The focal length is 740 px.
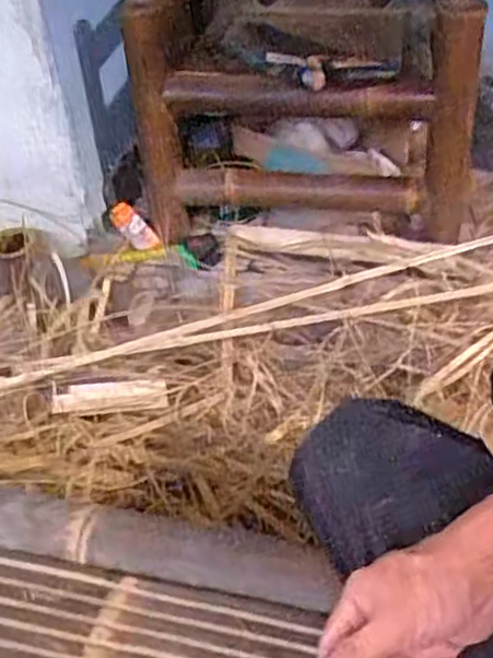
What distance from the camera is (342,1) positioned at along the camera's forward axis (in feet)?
4.71

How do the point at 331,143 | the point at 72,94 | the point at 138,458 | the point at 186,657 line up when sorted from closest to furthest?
the point at 186,657 → the point at 138,458 → the point at 72,94 → the point at 331,143

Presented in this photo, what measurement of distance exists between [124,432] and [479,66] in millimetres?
1020

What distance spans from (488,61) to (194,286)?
77.2 cm

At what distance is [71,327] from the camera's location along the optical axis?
4.027 feet

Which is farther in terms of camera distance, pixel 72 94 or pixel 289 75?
pixel 72 94

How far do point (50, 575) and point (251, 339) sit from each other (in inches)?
24.08

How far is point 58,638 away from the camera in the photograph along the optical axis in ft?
2.05

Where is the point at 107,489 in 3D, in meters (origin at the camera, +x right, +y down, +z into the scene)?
(-0.175, 0.201, 0.983)

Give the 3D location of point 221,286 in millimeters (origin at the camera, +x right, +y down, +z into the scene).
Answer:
(-44, -76, 1321)

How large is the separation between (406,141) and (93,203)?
27.13 inches

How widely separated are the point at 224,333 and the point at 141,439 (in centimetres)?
22.9

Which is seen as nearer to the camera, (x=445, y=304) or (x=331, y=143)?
(x=445, y=304)

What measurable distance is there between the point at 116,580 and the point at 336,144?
1.13 m

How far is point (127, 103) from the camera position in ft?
4.66

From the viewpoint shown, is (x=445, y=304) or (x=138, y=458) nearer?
(x=138, y=458)

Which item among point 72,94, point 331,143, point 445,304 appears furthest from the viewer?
point 331,143

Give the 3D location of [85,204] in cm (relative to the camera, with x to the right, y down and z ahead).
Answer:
(-30.8, -24.1, 144.0)

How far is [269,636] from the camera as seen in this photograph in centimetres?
60.5

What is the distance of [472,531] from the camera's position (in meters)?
0.45

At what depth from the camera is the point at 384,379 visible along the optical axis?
1.14m

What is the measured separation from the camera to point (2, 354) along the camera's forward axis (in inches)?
46.93

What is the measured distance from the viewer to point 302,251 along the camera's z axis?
1395 millimetres
